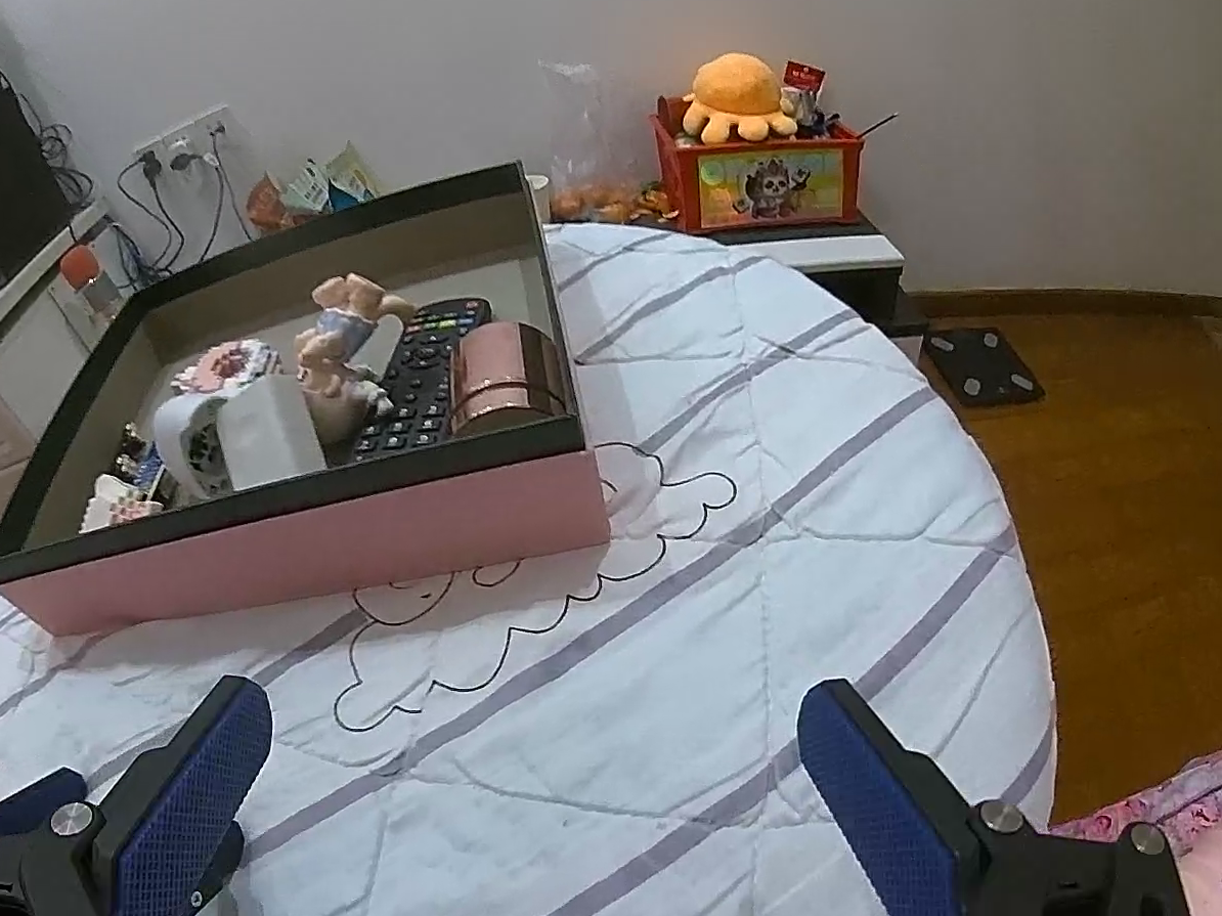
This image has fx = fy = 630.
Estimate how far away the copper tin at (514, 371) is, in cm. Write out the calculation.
True size ≈ 4.1 cm
Edge pixels: (450, 383), (560, 364)
Apparent size = √((560 - 450)² + (383 - 364)²) = 112 px
Distance from the camera = focal length · true size / apparent size = 630 · 4.1 / 112 = 23.1 cm
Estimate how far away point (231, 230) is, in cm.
113.1
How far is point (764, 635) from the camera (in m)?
0.186
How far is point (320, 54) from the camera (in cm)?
88.1
